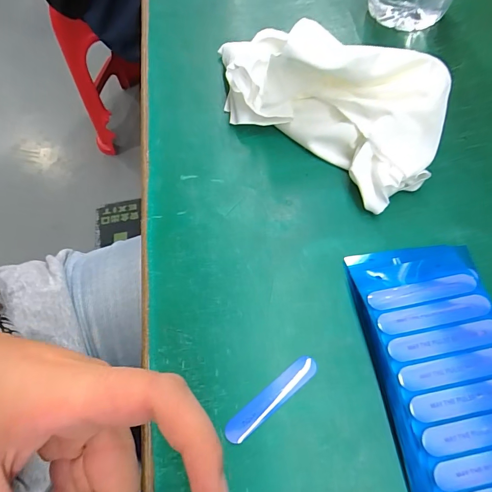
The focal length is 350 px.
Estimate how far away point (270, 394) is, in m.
0.158
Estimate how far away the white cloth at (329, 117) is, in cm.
21.0
